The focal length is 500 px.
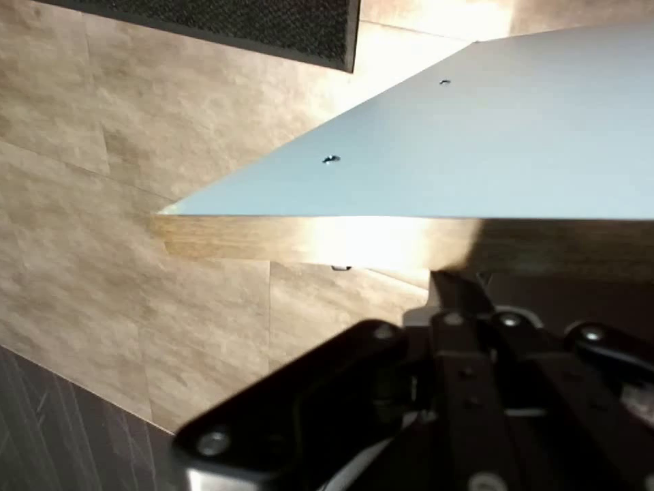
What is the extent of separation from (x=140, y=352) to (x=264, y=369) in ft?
1.56

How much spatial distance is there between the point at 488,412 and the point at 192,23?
100.8 centimetres

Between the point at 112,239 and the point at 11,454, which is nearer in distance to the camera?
the point at 112,239

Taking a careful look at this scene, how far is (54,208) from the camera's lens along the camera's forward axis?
1.44 meters

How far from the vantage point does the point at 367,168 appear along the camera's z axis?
8.08 inches

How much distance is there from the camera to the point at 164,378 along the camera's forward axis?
5.254ft

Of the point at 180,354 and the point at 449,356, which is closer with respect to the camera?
the point at 449,356

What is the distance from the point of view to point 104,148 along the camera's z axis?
48.34 inches

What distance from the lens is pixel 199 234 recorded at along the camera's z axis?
0.641 feet

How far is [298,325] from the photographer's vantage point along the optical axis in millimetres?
1202

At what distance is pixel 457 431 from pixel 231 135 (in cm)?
100.8

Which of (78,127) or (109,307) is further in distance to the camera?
(109,307)

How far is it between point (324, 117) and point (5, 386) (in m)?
2.05

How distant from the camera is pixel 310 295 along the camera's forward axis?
1.14m

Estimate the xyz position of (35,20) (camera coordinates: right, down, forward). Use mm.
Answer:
(-635, -492, 1145)

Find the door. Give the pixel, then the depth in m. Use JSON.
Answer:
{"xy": [534, 151], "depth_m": 0.188}

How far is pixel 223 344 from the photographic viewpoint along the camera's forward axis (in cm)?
137.5

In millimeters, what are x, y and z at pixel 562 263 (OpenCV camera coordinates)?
(67, 5, 139)
